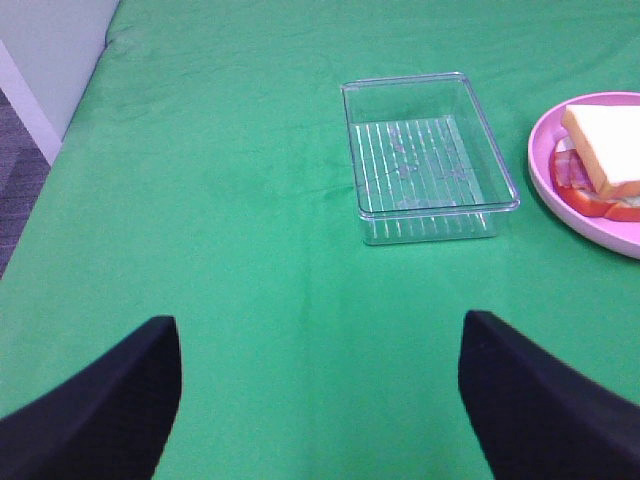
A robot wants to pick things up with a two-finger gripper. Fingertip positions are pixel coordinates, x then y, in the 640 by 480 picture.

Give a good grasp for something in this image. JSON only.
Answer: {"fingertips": [[453, 146], [496, 132]]}

